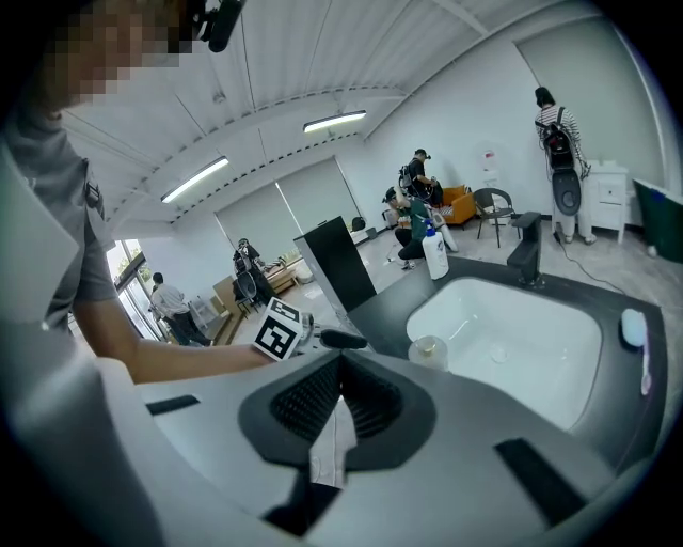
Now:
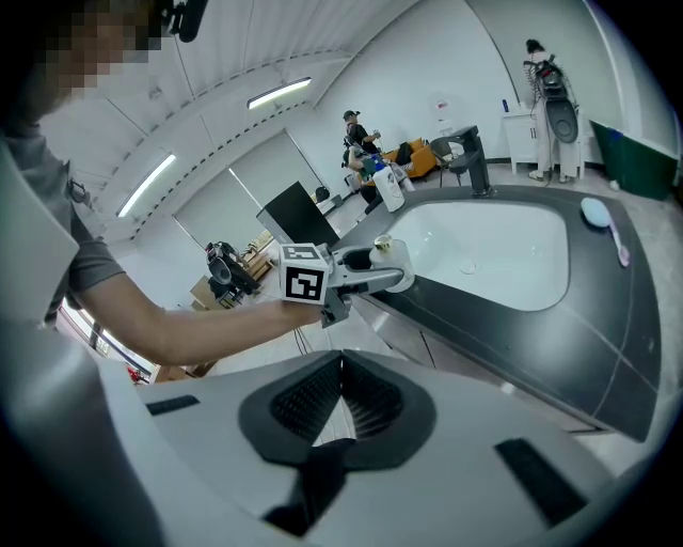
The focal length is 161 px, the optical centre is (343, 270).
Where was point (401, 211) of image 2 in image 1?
[444, 280]
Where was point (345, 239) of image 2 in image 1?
[379, 299]
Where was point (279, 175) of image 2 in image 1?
[321, 198]
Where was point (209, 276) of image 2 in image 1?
[235, 278]
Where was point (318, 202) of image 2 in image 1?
[353, 231]
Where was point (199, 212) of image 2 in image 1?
[239, 216]
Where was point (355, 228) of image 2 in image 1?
[392, 287]
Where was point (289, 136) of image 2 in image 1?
[337, 163]
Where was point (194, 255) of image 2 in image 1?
[226, 254]
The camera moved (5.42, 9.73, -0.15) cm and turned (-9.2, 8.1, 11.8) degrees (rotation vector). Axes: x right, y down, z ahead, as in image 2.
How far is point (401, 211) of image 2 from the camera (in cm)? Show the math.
Match in image 1: (444, 280)
Lens distortion: too large to triangulate
Estimated depth ≈ 51.2 cm
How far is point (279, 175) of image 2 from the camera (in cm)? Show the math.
Match in image 1: (321, 198)
Lens distortion: too large to triangulate
Estimated depth ≈ 351.4 cm
